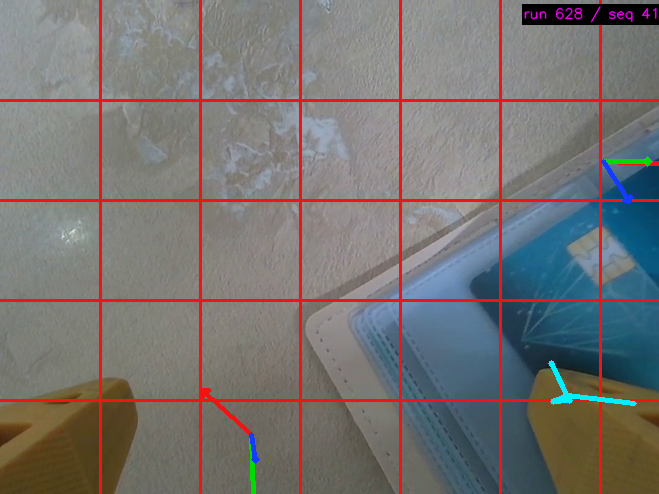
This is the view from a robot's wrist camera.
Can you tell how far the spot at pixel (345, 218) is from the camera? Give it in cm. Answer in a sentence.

Measured from the camera, the spot at pixel (345, 218) is 11.5 centimetres away.

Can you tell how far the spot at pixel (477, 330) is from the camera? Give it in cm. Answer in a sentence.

The camera is separated from the spot at pixel (477, 330) by 10.1 centimetres.

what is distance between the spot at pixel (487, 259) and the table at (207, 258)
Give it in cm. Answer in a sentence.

Measured in 3D, the distance from the spot at pixel (487, 259) to the table at (207, 258) is 7.9 centimetres.

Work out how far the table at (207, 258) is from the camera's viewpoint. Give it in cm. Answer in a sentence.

Measured from the camera, the table at (207, 258) is 12.1 centimetres away.

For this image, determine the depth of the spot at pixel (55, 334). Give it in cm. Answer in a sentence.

In camera coordinates, the spot at pixel (55, 334) has a depth of 12.8 centimetres.

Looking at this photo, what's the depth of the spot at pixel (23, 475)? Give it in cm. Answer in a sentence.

Looking through the camera, the spot at pixel (23, 475) is about 6.3 centimetres away.

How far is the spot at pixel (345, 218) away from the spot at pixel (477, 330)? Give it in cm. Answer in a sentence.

The segment joining the spot at pixel (345, 218) and the spot at pixel (477, 330) has a length of 4.6 centimetres.

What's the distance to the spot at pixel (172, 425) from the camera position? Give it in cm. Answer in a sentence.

The camera depth at the spot at pixel (172, 425) is 11.8 centimetres.

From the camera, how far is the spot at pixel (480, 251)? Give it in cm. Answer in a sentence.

The picture puts the spot at pixel (480, 251) at a depth of 10.4 centimetres.

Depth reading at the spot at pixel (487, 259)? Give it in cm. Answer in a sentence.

The spot at pixel (487, 259) is at a depth of 10.3 centimetres.

